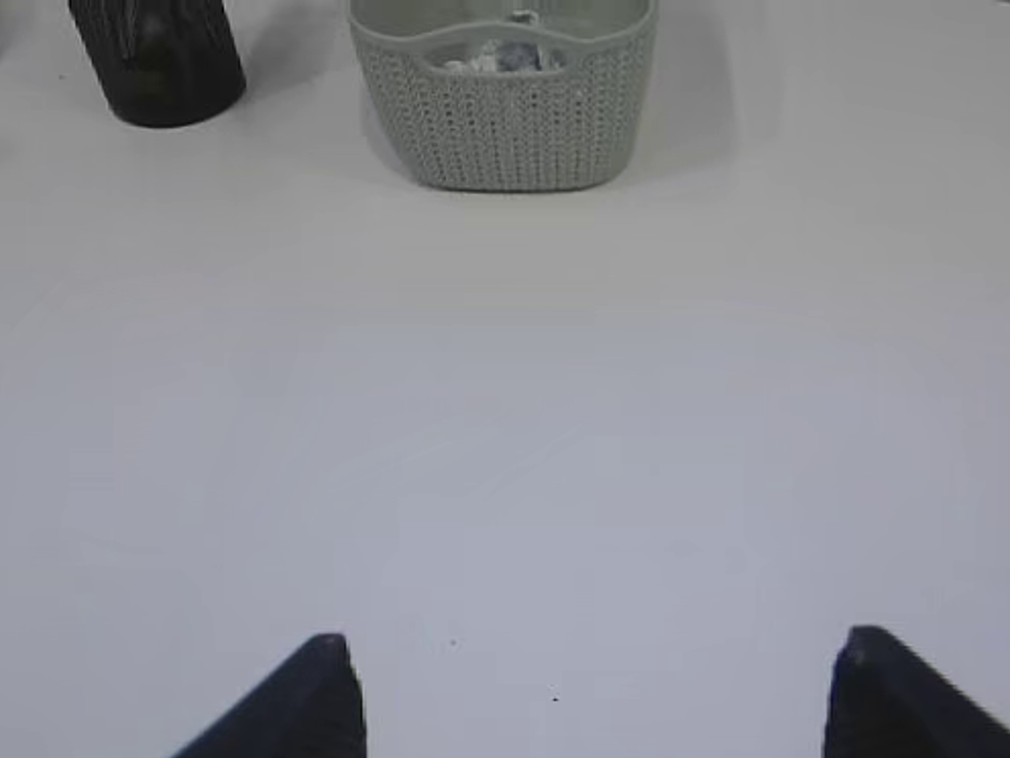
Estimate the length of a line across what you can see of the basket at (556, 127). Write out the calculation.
Physical size ~ 13.7 cm
Opposite edges: (371, 95), (644, 95)
Size in pixels = 644 - 371 = 273 px
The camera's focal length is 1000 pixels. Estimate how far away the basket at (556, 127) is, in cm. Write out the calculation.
Distance = focal length * physical size / size in pixels = 1000 * 13.7 / 273 = 50.2 cm
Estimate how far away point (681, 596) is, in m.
0.387
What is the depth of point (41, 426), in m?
0.443
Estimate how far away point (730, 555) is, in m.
0.399
